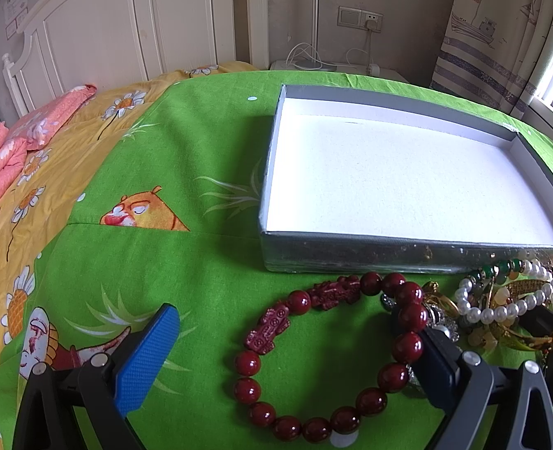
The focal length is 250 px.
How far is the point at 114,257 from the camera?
13.3 cm

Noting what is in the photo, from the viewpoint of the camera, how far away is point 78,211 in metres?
0.16

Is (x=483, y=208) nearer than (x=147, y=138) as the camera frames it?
Yes

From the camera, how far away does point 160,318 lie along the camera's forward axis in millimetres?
92

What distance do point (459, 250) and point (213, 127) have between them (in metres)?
0.21

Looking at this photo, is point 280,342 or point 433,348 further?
point 280,342

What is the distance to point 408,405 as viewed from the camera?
0.262ft

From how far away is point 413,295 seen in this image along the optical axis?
8.9cm

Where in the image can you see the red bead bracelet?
(327, 351)

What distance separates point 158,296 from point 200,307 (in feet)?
0.08

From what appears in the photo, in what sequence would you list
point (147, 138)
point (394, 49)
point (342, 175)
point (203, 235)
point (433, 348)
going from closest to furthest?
point (433, 348), point (203, 235), point (342, 175), point (147, 138), point (394, 49)

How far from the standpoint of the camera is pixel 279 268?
4.72 inches

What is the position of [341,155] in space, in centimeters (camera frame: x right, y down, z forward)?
(4.8, -5.2, 18.0)

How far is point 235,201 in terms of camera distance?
15.6cm

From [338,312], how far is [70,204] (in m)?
0.55

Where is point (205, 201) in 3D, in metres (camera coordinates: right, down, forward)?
(-0.045, -0.015, 0.157)

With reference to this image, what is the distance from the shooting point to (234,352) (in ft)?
0.33

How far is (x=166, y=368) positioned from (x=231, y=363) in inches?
1.25
